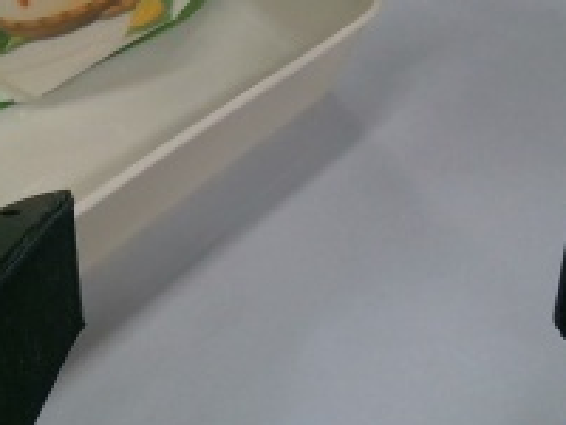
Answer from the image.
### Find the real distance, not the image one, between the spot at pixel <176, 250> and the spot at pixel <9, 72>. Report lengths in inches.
3.5 inches

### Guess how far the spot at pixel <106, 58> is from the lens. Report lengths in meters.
0.233 meters

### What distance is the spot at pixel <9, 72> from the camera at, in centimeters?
21.5 centimeters

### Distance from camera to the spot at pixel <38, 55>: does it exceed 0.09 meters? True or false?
true

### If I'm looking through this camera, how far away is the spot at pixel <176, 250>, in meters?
0.204 meters

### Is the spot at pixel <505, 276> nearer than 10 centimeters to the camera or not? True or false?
false

